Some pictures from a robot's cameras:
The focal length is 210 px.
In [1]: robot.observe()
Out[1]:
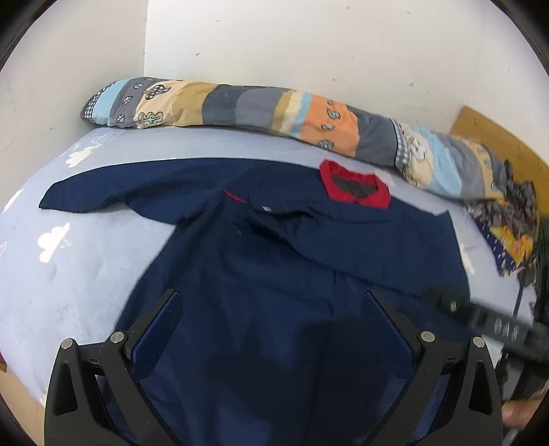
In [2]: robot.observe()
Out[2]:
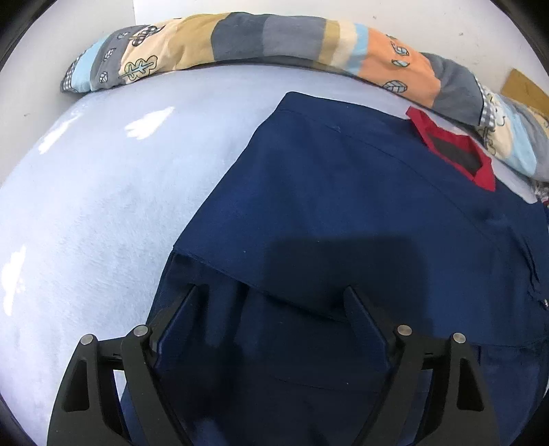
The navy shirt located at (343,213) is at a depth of 13.3 cm.
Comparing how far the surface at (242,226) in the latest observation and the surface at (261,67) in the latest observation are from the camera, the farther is the surface at (261,67) in the latest observation.
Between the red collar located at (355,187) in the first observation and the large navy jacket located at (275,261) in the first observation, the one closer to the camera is the large navy jacket.
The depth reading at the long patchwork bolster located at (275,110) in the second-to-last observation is 54.2 cm.
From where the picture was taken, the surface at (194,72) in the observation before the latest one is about 86.4 cm away.
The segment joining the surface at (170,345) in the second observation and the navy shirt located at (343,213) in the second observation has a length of 12.4 cm.
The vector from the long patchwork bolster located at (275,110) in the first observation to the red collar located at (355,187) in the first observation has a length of 32.1 cm.
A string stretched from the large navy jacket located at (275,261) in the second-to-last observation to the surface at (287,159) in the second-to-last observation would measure 32.8 cm.
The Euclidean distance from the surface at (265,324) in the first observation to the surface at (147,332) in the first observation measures 16.7 cm.
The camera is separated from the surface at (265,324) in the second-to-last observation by 21.7 cm.
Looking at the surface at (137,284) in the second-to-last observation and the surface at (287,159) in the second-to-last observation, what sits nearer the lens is the surface at (137,284) in the second-to-last observation.
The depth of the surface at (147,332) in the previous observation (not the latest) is 6.8 cm.
